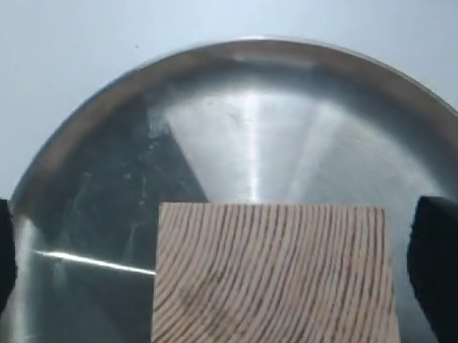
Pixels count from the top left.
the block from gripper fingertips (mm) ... 54
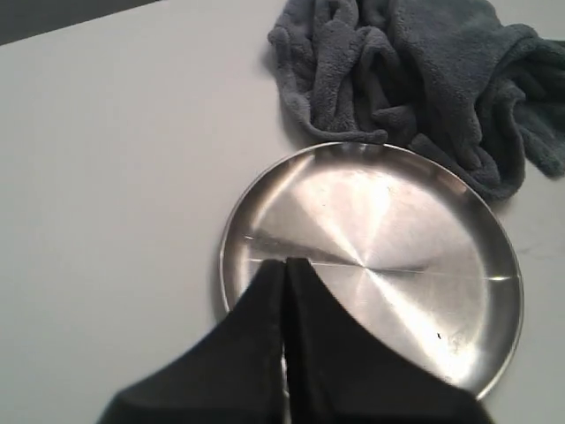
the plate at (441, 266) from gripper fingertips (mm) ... 308
